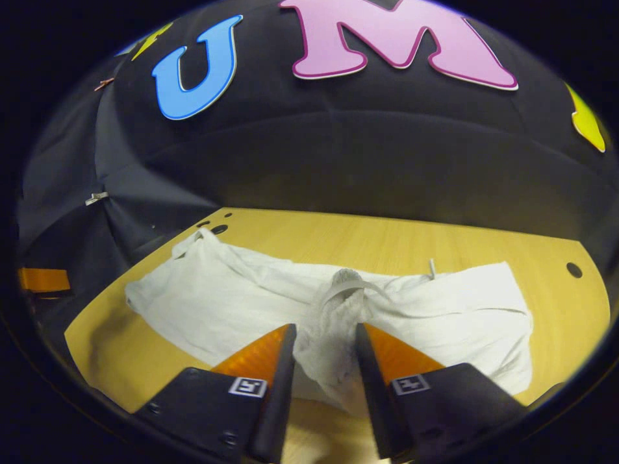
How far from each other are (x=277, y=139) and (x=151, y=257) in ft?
1.59

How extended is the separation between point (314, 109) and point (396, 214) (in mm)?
281

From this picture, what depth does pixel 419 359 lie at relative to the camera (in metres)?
0.07

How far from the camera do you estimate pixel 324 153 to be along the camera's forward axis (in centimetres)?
36.1

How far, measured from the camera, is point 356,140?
31.8 centimetres

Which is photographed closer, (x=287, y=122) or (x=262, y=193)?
(x=287, y=122)

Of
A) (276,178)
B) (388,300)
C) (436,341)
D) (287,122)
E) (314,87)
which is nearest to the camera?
(436,341)

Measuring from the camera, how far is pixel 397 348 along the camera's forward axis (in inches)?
3.54

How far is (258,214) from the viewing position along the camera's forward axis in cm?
54.6

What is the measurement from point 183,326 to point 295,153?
39.8 centimetres

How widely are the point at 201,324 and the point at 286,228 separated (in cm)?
28.3

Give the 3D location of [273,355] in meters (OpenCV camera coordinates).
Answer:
(-0.020, 0.073, 0.090)

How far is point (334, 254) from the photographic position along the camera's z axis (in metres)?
0.35

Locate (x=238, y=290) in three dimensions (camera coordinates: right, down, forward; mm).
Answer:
(-112, 102, 299)

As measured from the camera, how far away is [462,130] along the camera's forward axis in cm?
22.2

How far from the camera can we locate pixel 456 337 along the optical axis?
0.476 ft

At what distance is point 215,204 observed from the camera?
2.014 ft

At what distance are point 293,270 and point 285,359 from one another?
22.7cm

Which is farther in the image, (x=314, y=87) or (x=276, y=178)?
(x=276, y=178)

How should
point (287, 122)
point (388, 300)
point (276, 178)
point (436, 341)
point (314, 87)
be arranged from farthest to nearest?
point (276, 178) → point (287, 122) → point (314, 87) → point (388, 300) → point (436, 341)

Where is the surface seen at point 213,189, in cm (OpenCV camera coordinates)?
(-28.3, -14.3, 55.4)

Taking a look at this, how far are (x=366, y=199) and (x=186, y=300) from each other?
401mm

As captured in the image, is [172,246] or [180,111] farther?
[172,246]
